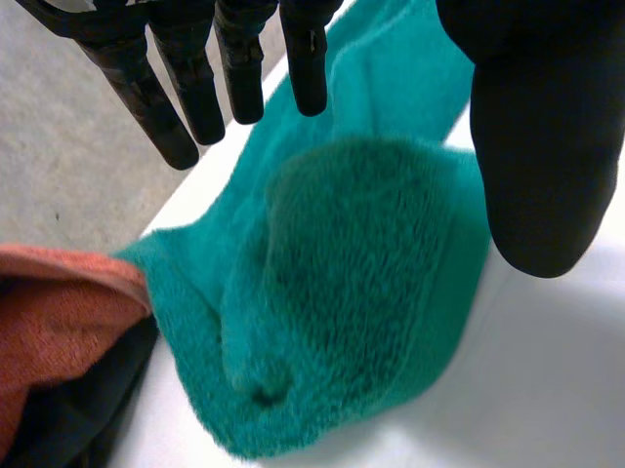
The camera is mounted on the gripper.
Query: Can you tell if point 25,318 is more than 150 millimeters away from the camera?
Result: yes
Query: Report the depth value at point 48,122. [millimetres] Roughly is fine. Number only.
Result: 488
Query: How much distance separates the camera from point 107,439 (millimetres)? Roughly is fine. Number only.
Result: 234
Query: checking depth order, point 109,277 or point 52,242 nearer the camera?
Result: point 109,277
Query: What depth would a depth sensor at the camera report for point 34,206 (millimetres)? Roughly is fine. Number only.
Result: 494
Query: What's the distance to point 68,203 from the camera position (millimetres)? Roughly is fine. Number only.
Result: 514
